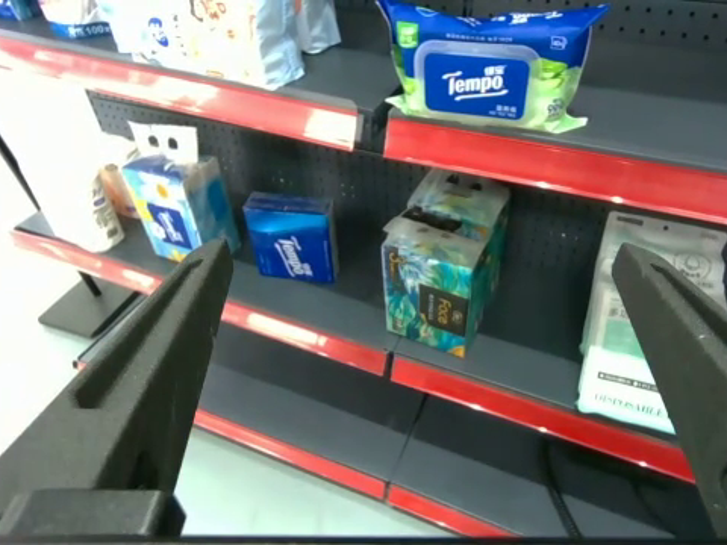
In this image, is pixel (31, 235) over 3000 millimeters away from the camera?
no

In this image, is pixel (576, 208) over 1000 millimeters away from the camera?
no

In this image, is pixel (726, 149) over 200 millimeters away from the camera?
yes

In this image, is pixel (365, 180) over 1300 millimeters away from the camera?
no

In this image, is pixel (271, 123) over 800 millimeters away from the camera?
no

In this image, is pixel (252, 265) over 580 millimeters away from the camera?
yes

